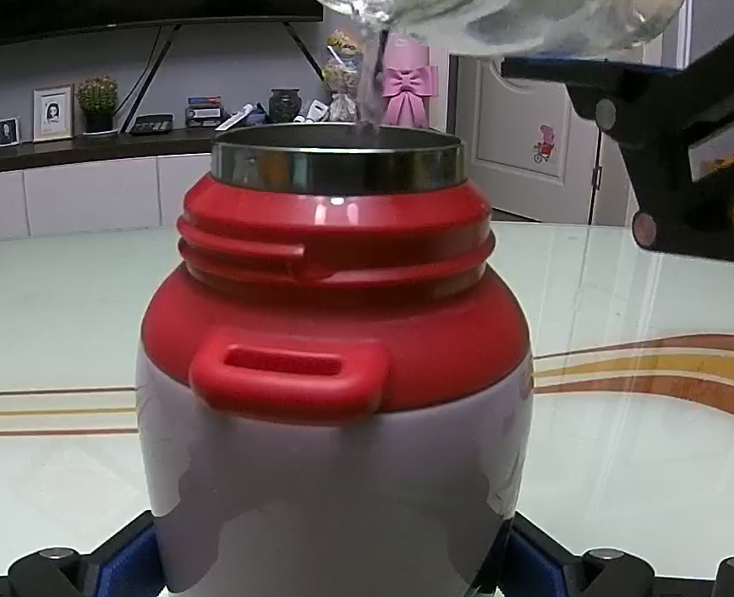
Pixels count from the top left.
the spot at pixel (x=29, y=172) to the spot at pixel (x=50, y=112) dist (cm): 30.3
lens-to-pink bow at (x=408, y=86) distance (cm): 164.1
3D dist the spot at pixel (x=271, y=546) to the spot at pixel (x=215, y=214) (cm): 5.0
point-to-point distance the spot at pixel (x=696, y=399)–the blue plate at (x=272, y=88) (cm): not in the image
